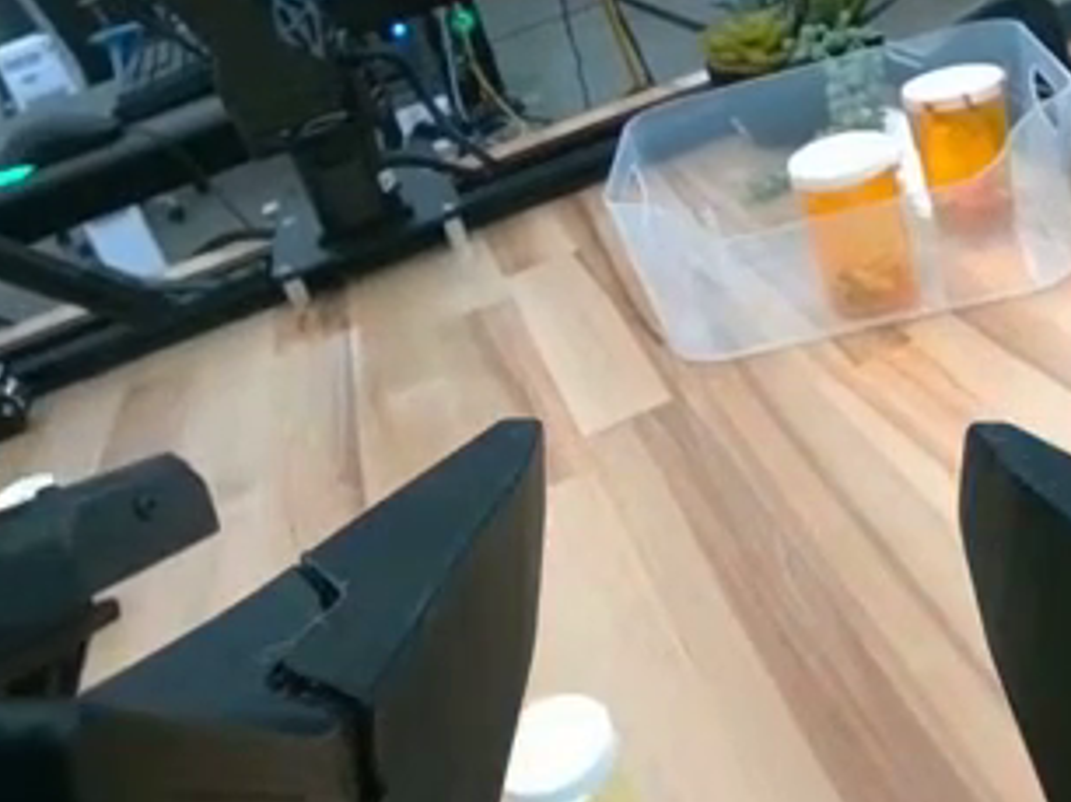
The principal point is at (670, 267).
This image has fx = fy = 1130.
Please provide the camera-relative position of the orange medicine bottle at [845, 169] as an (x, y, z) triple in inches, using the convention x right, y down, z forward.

(3.0, -1.6, 18.4)

